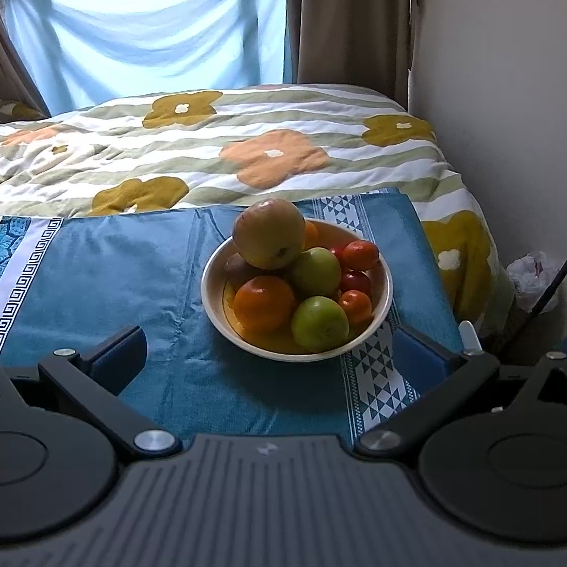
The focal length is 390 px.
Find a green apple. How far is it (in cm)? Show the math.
Location: (319, 324)
Edges: (292, 333), (346, 315)
Size in the image = sqrt((346 - 292)**2 + (333 - 315)**2) = 57 px
Real size ~ 5.3 cm
Depth = focal length * real size / size in the image = 390 * 5.3 / 57 = 36.3 cm
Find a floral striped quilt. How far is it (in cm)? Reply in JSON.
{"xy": [311, 140], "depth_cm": 107.8}
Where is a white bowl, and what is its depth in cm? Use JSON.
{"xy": [331, 234], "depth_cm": 46.2}
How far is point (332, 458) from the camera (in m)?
0.053
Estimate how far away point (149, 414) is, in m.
0.323
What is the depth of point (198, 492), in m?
0.045
